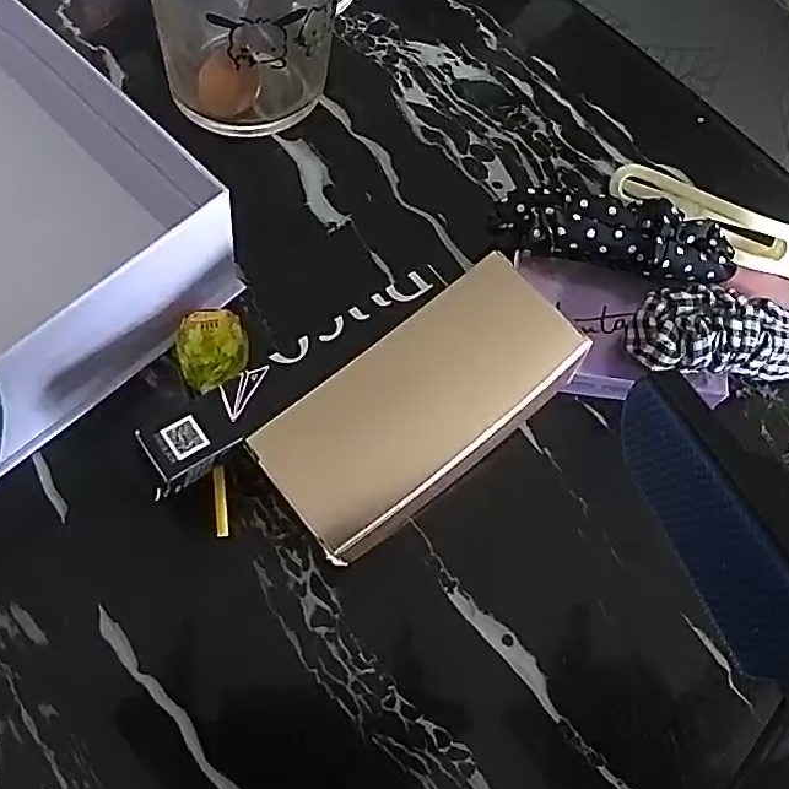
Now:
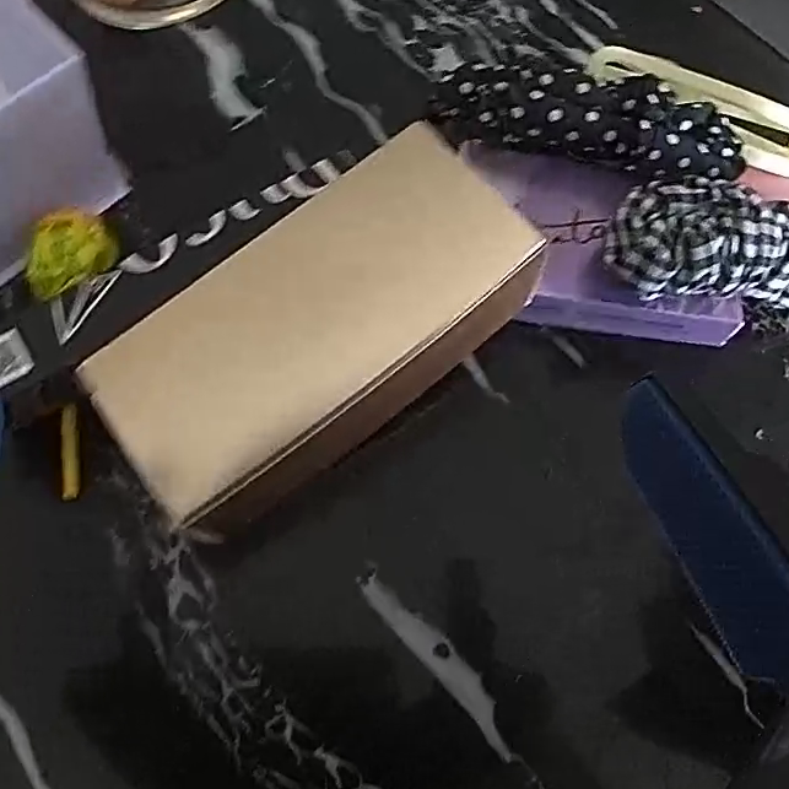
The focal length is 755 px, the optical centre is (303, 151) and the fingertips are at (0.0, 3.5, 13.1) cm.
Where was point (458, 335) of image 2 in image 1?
[523, 414]
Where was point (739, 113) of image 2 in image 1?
[732, 223]
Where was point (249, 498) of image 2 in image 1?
[374, 536]
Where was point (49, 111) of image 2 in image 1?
[201, 236]
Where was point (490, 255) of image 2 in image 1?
[548, 354]
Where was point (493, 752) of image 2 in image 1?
[547, 715]
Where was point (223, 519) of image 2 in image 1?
[354, 551]
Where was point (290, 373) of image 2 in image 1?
[403, 443]
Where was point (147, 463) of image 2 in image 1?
[300, 513]
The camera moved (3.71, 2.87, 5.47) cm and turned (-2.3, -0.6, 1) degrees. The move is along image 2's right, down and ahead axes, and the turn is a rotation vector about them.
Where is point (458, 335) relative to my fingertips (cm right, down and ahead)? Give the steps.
In image 1: (523, 414)
Lens distortion: too large to triangulate
Depth by eye ~ 16.2 cm
Right of the camera ~ 3.5 cm
Down from the camera ~ 4.1 cm
From the fingertips = (right, down, depth) - fingertips = (3.5, 4.1, 16.2) - (0.0, 3.5, 13.1) = (3.5, 0.6, 3.1) cm
Between the fingers? no
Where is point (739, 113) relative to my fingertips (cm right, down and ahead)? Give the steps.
In image 1: (732, 223)
Lens distortion: too large to triangulate
Depth by eye ~ 21.9 cm
Right of the camera ~ 14.4 cm
Down from the camera ~ -1.3 cm
From the fingertips = (right, down, depth) - fingertips = (14.4, -1.3, 21.9) - (0.0, 3.5, 13.1) = (14.4, -4.8, 8.8) cm
Between the fingers? no
